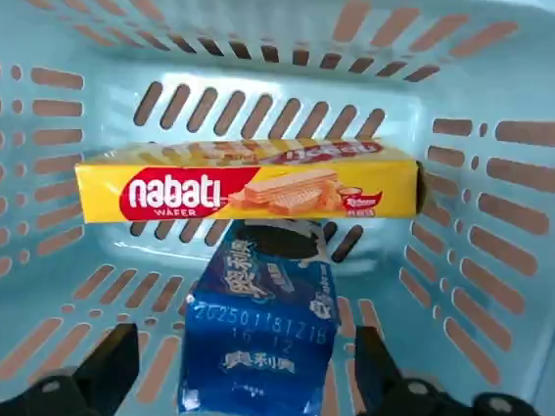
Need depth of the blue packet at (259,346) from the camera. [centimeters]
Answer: 14.8 cm
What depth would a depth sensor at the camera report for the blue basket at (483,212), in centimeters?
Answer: 20.7 cm
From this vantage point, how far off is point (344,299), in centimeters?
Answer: 30.7 cm
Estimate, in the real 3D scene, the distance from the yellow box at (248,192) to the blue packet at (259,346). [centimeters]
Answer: 9.1 cm
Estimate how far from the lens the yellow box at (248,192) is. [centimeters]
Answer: 21.3 cm
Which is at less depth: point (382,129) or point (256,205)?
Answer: point (256,205)
